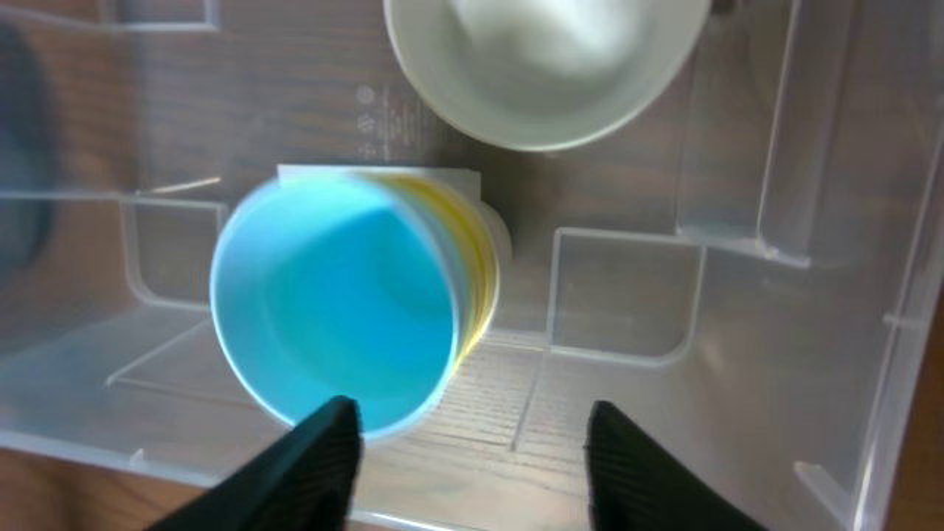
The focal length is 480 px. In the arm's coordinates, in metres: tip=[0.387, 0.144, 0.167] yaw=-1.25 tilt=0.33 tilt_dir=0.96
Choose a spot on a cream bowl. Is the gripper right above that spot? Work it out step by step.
Cream bowl: pixel (546, 67)
Spot straight below the gripper: (534, 274)
Offset right in the image ~ 0.005 m
Offset up in the image ~ 0.106 m
Image right, in the arm's axes = (cos(yaw), sin(yaw)) = (cos(-1.25), sin(-1.25)) = (0.315, -0.949)
Image up, in the arm's axes = (-sin(yaw), cos(yaw)) = (0.949, 0.315)
Move = offset right * image right + offset up * image up = 0.005 * (0.315, -0.949) + 0.106 * (0.949, 0.315) = (0.102, 0.029) m
New position = tip + move = (0.387, 0.144) + (0.102, 0.029) = (0.489, 0.173) m
Distance to move = sqrt(0.102**2 + 0.029**2) = 0.106 m
Lined up (within 0.02 m)? 0.106 >= 0.02, so no
